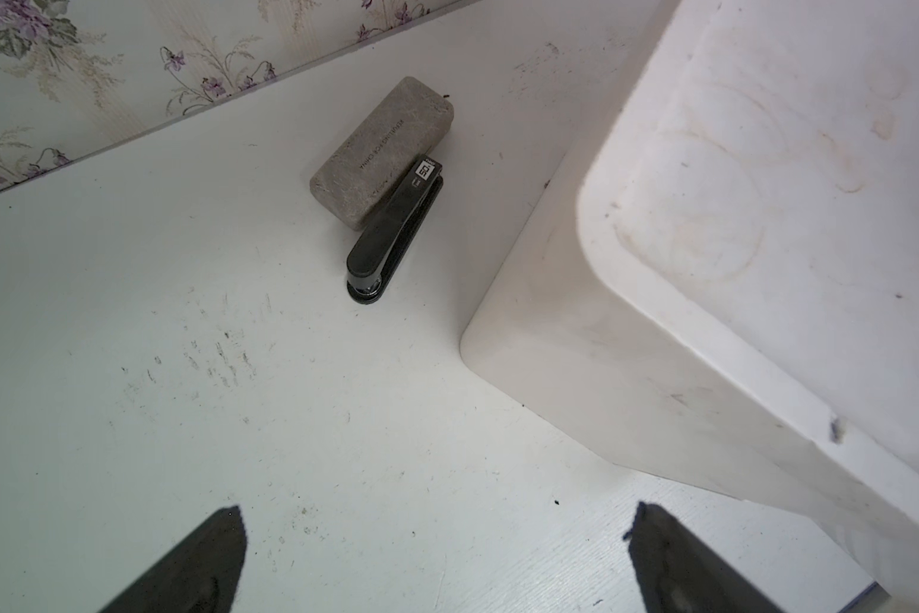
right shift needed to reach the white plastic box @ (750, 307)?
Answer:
Yes.
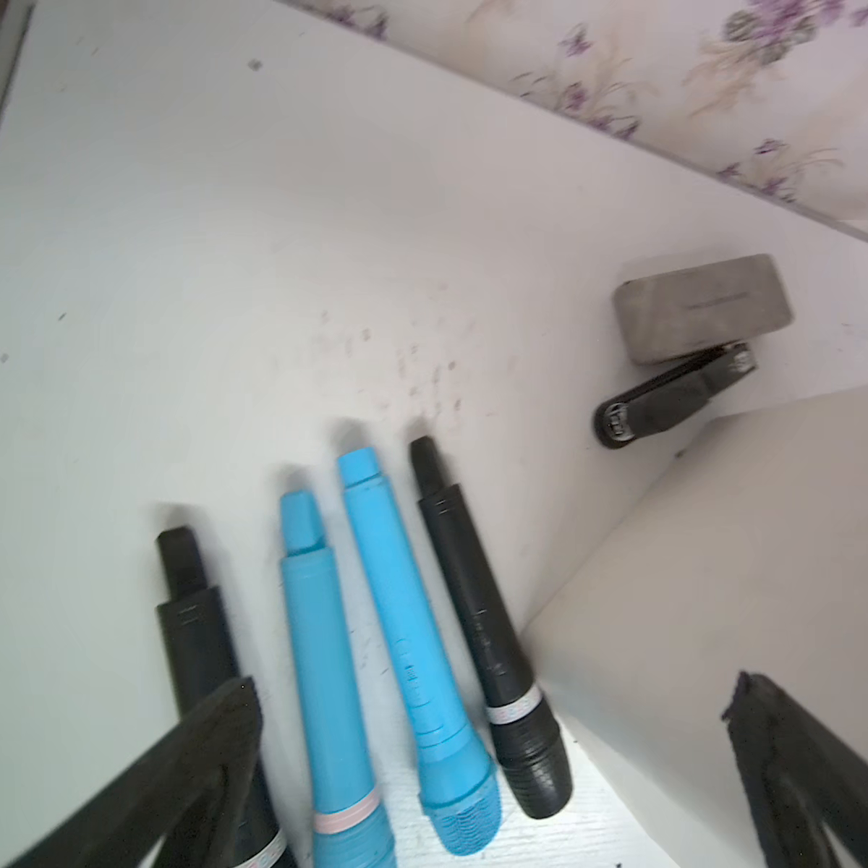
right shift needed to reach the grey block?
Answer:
Yes.
